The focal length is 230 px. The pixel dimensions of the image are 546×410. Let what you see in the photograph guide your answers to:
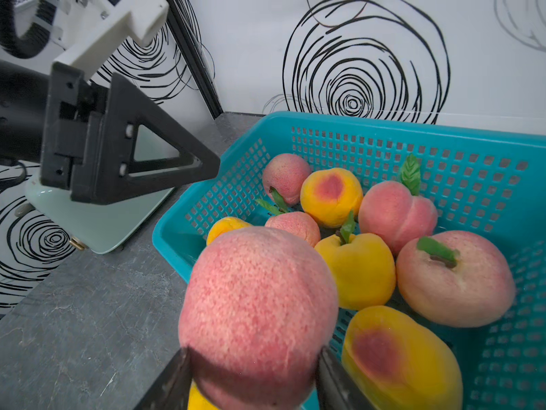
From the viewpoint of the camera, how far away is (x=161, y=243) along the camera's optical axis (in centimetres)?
25.6

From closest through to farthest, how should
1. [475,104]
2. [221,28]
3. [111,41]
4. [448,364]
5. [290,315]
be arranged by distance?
[290,315] < [111,41] < [448,364] < [475,104] < [221,28]

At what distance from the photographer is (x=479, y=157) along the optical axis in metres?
0.233

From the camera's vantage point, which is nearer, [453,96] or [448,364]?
[448,364]

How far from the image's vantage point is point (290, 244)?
0.326 ft

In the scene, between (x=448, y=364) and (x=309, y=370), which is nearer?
(x=309, y=370)

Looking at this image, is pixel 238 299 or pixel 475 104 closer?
pixel 238 299

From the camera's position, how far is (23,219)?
0.452 metres

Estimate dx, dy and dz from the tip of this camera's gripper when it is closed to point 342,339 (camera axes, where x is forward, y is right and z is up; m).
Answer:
(0.147, 0.078, -0.078)

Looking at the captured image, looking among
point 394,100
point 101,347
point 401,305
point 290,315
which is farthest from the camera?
point 394,100

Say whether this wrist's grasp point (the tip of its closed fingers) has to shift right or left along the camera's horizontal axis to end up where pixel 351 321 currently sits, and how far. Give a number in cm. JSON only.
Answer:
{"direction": "right", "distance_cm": 7.3}

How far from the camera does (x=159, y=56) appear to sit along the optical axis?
0.578 meters

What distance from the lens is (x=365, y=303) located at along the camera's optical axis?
21.4 centimetres

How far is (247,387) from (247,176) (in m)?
0.299

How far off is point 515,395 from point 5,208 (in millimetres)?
762

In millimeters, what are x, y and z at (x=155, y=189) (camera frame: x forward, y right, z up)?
(142, -77, 9)

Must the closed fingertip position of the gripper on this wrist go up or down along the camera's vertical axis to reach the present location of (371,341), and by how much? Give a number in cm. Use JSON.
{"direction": "down", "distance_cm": 4.4}

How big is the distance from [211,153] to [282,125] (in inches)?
8.89

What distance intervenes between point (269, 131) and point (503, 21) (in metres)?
0.316

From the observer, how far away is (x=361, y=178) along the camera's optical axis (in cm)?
32.5

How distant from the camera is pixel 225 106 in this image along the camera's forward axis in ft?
2.377

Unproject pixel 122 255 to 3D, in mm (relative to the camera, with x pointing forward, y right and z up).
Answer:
(423, -295, -91)

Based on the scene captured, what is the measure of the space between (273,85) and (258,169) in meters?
0.297

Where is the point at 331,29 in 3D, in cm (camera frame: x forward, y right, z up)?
(42.2, 10.4, 29.5)

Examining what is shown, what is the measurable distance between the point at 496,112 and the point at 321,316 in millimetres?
452

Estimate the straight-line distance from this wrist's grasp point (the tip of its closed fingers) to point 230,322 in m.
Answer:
0.016

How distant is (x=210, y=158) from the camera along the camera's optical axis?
0.163 meters
